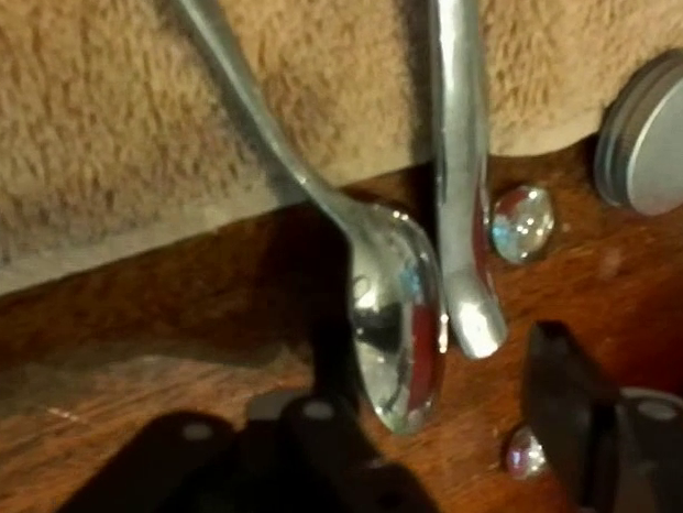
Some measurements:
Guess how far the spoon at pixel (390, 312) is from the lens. Roughly 17.2 cm.
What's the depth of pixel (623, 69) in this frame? Roughly 21.0 cm.
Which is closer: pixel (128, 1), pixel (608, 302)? Pixel (128, 1).
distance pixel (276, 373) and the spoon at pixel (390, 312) Roughly 2.9 cm.
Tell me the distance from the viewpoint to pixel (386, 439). Roughly 20.7 cm.
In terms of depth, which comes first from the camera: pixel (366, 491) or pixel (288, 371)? Pixel (366, 491).
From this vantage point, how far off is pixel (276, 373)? Roughly 17.7 cm.
